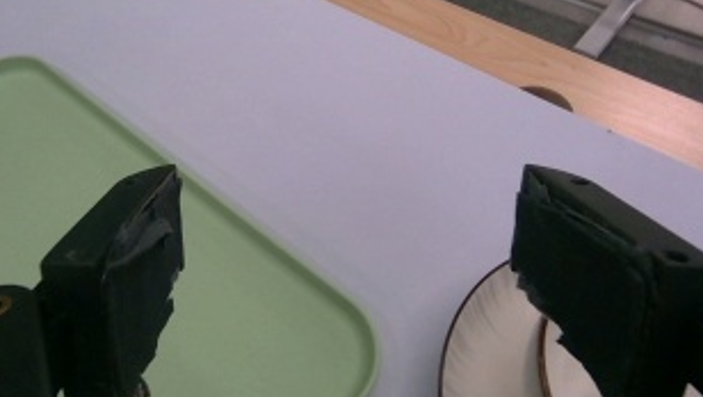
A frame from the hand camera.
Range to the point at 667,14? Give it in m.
~1.549 m
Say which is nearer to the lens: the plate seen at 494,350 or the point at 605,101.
the plate seen at 494,350
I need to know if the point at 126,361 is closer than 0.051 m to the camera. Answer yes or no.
no
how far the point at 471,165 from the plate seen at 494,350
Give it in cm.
~13.3 cm
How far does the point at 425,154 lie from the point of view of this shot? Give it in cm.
~34.9 cm
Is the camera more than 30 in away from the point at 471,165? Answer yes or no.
no
